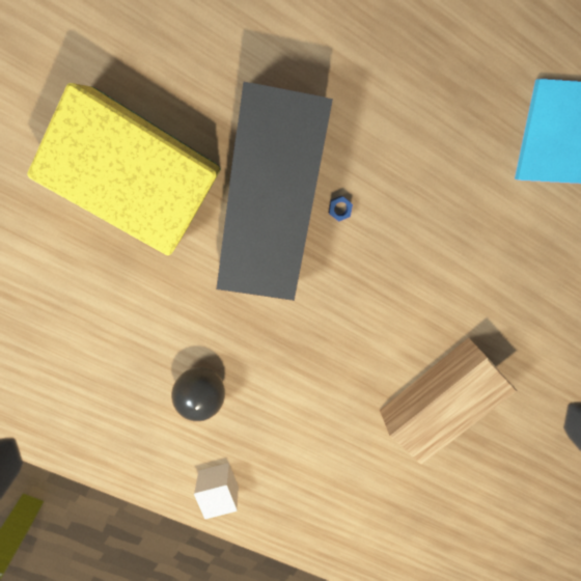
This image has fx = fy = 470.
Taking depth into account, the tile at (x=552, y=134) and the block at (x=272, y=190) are 20.8 cm apart.
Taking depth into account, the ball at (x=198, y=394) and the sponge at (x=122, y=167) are 17.2 cm apart.
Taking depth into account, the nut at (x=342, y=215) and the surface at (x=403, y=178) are 5.2 cm apart.
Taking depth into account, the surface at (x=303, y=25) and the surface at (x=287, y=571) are 177.7 cm apart.
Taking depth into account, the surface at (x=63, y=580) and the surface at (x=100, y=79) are 184.1 cm apart.
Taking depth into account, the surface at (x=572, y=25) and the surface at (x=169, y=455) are 45.7 cm apart.
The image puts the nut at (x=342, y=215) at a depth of 35.4 cm.
